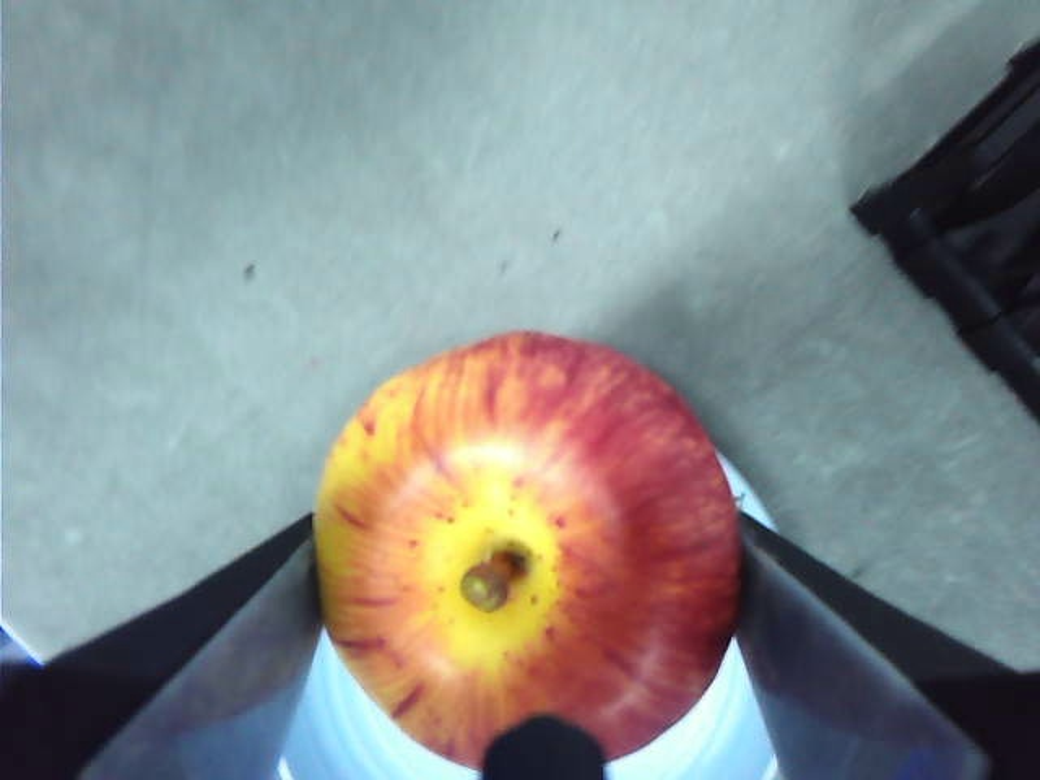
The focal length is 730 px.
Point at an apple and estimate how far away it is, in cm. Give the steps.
Location: (528, 540)
Edge pixels: (318, 560), (738, 535)
Apparent size = sqrt((738 - 318)^2 + (560 - 535)^2) = 421 px
Real size ≈ 6.4 cm
Distance from the camera = focal length * real size / apparent size = 730 * 6.4 / 421 = 11.1 cm
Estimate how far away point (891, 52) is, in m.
0.32
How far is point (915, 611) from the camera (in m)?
0.32
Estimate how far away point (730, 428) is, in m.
0.31
